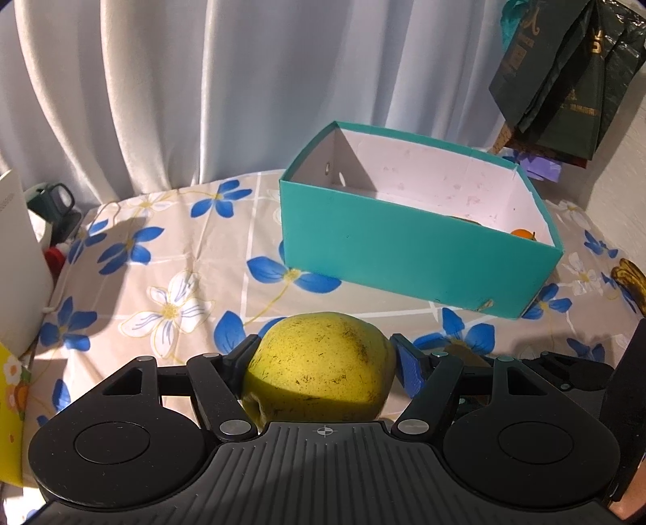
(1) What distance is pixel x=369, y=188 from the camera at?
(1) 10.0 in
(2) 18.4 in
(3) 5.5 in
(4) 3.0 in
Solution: (2) 18.4 in
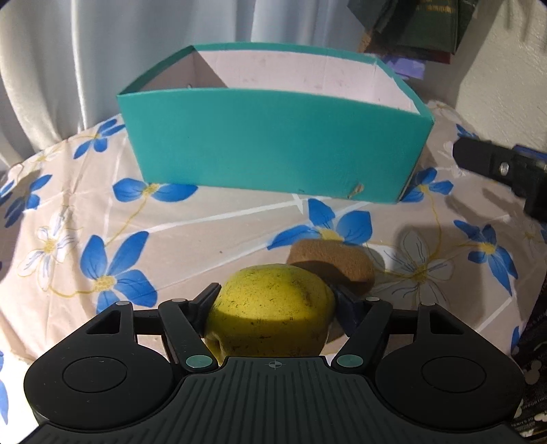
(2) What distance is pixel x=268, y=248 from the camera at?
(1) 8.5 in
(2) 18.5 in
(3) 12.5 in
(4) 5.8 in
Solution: (1) 8.5 in
